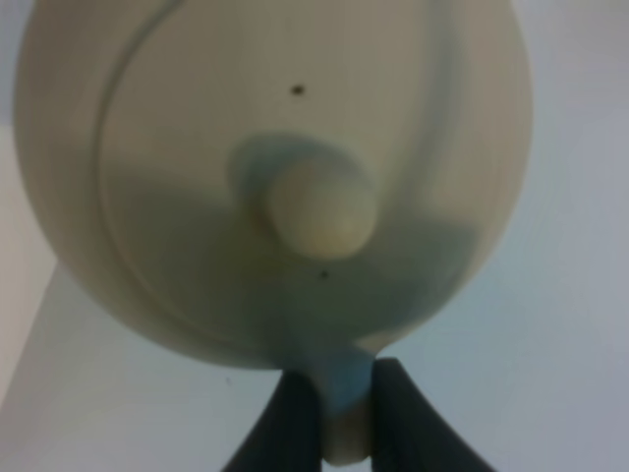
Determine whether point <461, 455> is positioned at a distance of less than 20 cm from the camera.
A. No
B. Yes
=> B.
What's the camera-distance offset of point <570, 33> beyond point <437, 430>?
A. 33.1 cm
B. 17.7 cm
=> B.
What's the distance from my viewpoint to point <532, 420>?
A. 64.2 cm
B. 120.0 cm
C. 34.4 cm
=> C.
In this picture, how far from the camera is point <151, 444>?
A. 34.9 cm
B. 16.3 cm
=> A.
